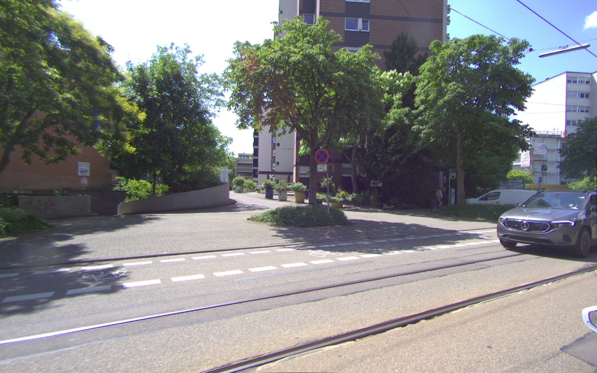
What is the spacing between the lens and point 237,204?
22.7 metres

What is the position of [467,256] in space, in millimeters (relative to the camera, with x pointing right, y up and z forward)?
(3843, -1501, 7062)

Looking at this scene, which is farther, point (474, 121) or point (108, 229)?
point (474, 121)

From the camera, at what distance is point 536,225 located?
7.72 m

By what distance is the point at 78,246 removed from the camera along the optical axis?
7337 millimetres

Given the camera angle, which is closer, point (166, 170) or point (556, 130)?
point (166, 170)

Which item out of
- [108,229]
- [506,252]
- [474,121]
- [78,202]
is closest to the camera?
[506,252]

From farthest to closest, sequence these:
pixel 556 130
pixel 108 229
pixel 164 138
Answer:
1. pixel 556 130
2. pixel 164 138
3. pixel 108 229

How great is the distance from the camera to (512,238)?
30.2ft

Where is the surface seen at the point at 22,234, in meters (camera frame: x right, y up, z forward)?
(-7.80, -1.23, 8.58)

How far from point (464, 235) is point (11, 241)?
13200 mm

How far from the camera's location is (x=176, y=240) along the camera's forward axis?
831 cm

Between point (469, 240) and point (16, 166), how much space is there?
3096cm

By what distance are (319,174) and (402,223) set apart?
55.0ft

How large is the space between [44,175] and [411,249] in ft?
103

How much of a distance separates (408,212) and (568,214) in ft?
35.6

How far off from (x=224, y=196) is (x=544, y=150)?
191 ft

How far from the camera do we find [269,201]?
25.8 m

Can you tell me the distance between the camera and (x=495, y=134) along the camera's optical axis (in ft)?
62.3

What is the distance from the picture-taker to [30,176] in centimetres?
2516

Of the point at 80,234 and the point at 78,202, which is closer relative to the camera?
the point at 80,234

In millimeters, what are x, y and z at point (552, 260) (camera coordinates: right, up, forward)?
(5611, -1539, 6817)

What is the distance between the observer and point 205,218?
13.2 metres
